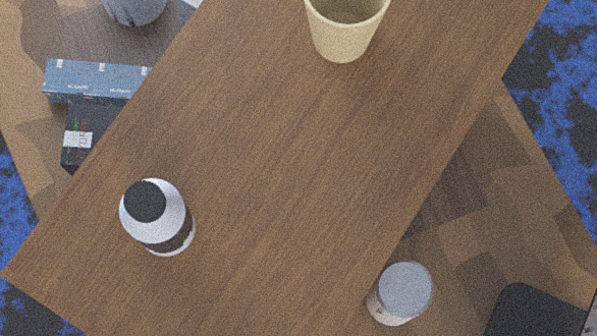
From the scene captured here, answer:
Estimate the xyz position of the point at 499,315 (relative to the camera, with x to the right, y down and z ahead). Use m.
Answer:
(0.251, 0.183, 0.971)

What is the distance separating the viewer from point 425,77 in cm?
72.7

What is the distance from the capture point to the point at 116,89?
1.02 metres

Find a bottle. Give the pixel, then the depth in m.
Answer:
[157, 217], 0.590 m

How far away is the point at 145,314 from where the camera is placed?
0.67m

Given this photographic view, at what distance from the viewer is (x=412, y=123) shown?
715 millimetres

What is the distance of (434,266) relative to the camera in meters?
1.00

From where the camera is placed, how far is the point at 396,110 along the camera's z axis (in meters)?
0.72

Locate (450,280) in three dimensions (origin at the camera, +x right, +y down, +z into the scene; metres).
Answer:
(0.193, 0.143, 0.992)

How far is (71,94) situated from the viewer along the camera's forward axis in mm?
1015

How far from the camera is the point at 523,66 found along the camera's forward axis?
72.74 inches

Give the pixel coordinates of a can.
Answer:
(399, 292)
